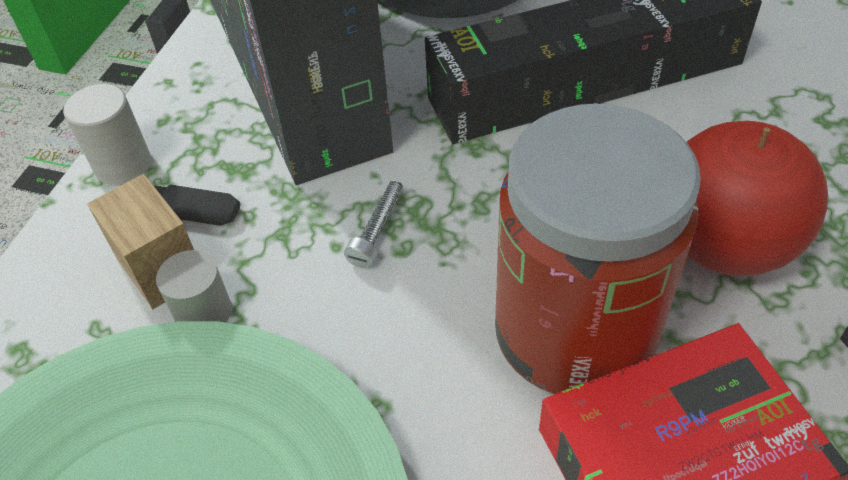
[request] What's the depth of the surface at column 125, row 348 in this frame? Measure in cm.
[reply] 37.0 centimetres.
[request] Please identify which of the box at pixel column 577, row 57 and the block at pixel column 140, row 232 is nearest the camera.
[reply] The block.
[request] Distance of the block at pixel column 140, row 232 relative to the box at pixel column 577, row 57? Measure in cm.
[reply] 23.8 centimetres.
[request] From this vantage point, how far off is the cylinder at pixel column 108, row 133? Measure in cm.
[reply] 42.6 centimetres.
